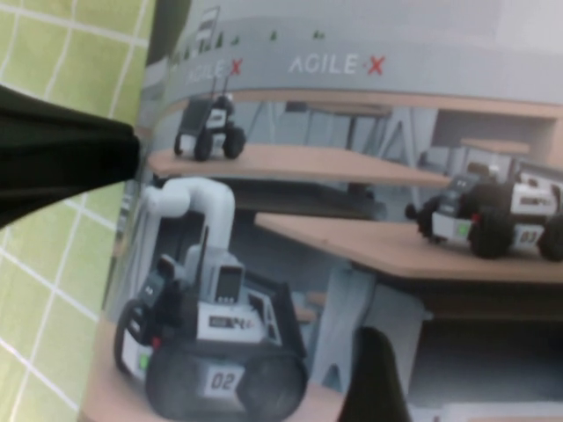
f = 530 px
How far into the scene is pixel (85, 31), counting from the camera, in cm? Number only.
26.6

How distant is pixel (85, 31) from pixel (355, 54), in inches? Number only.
5.3

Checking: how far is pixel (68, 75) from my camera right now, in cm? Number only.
27.0

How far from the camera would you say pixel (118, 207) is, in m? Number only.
0.239

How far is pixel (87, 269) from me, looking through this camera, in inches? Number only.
9.7

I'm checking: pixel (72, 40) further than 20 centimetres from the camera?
Yes.

